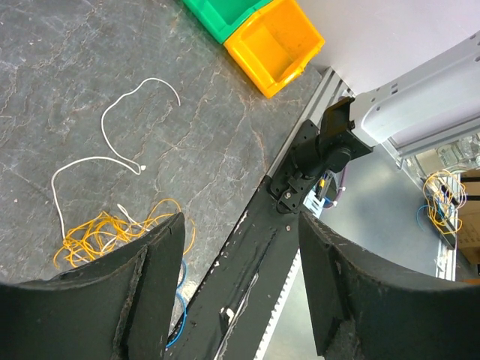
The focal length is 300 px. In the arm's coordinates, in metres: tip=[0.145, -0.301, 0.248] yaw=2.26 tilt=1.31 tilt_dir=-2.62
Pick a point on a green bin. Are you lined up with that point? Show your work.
Green bin: pixel (222, 22)
Spot straight below the gripper: (132, 265)
Error right in the image ≈ 0.078 m
Error up in the image ≈ 0.380 m
Image right, in the arm's axes = (cos(yaw), sin(yaw)) = (cos(2.26), sin(2.26)) = (-0.636, 0.772)
Image up, in the arm's axes = (-sin(yaw), cos(yaw)) = (-0.772, -0.636)
Move = error right · image right + error up · image up = 0.078 · (-0.636, 0.772) + 0.380 · (-0.772, -0.636) = (-0.343, -0.181) m
New position = tip + move = (0.145, -0.301) + (-0.343, -0.181) = (-0.198, -0.482) m
Length of the move = √((-0.343)² + (-0.181)²) = 0.388 m
Lined up (within 0.02 m)? 0.388 ≥ 0.02, so no
